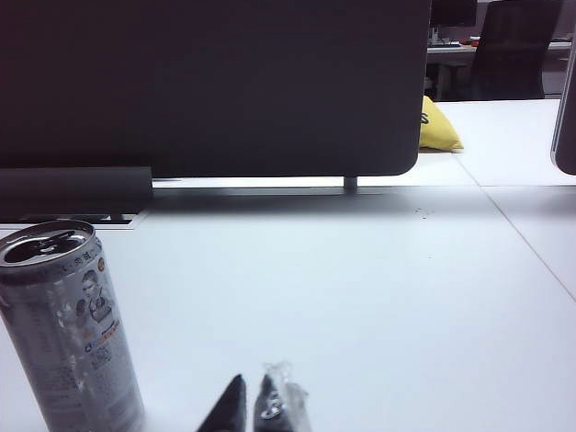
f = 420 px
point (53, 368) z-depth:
23.2 cm
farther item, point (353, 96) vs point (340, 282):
point (353, 96)
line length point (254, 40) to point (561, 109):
44.6 cm
